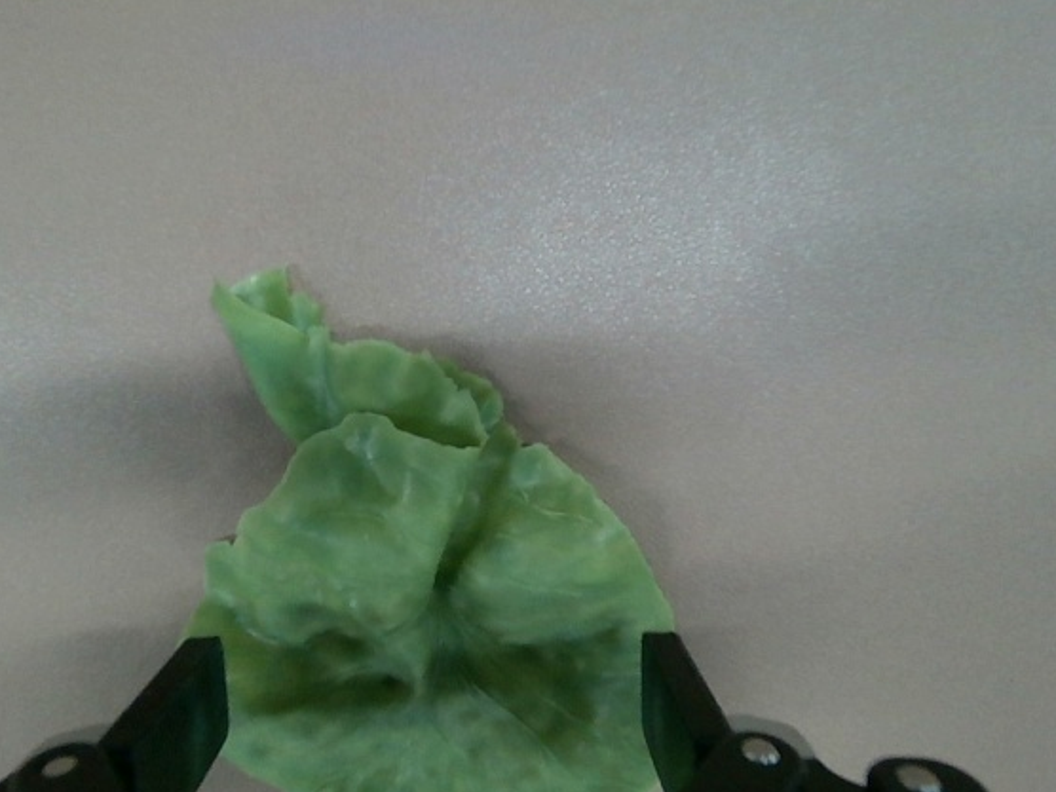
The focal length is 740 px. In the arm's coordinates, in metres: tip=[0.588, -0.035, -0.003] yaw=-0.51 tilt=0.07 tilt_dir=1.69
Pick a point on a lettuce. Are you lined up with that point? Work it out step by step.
Lettuce: at (433, 604)
Where the gripper would land: (434, 647)
Gap right in the picture ~ 0.000 m
Gap up in the picture ~ 0.009 m
Picture right, in the arm's axes = (cos(yaw), sin(yaw)) = (cos(-0.51), sin(-0.51)) = (0.873, -0.488)
Picture up, in the arm's axes = (-sin(yaw), cos(yaw)) = (0.488, 0.873)
Move = gap right * picture right + gap up * picture up = 0.000 * (0.873, -0.488) + 0.009 * (0.488, 0.873) = (0.004, 0.008) m
Goal = tip + move = (0.588, -0.035) + (0.004, 0.008) = (0.592, -0.027) m
Length of the move = sqrt(0.004**2 + 0.008**2) = 0.009 m
Lined up (within 0.02 m)? 0.009 < 0.02, so yes
